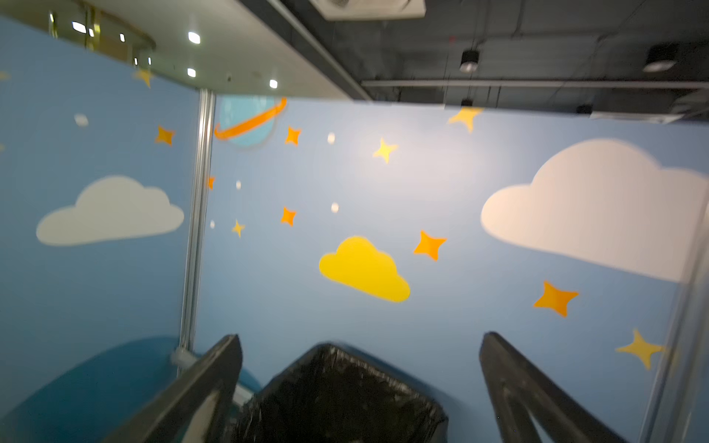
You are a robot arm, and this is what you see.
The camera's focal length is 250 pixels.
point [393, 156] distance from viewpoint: 58.2 cm
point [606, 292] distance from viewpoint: 45.0 cm
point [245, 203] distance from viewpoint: 75.1 cm
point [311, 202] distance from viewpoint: 67.0 cm
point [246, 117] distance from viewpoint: 72.5 cm
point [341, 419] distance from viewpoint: 55.3 cm
